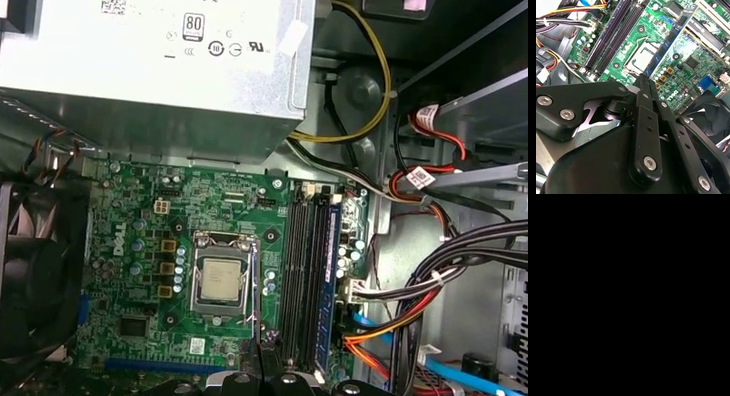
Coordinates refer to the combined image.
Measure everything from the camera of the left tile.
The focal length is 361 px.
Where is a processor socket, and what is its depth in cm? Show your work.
Location: (221, 283)
Opposite edges: (221, 317), (225, 233)
Size in the image = sqrt((225 - 221)**2 + (317 - 233)**2) = 84 px
Physical size ~ 6.8 cm
Distance = focal length * physical size / size in the image = 361 * 6.8 / 84 = 29.2 cm
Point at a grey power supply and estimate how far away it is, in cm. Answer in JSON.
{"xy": [157, 64], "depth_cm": 15.1}
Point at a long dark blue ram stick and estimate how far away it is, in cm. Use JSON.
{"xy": [332, 281], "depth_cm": 26.7}
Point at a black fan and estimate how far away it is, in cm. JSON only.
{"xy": [29, 281], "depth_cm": 17.7}
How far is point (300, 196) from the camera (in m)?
0.29
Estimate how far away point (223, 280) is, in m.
0.29
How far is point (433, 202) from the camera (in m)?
0.28
